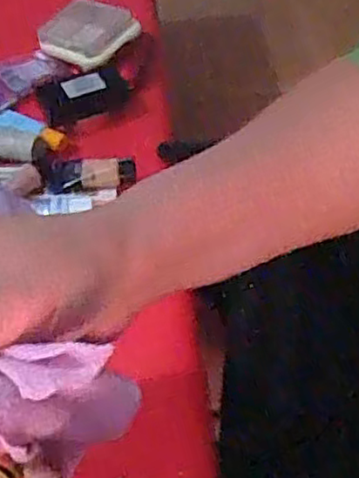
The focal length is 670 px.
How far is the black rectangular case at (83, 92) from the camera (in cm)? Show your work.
Opposite edges: (42, 109), (128, 81)
True span ≈ 7.2 cm
Span in the image = sqrt((128 - 42)^2 + (109 - 81)^2) = 90 px
Depth = focal length * true span / span in the image = 670 * 7.2 / 90 = 53.6 cm
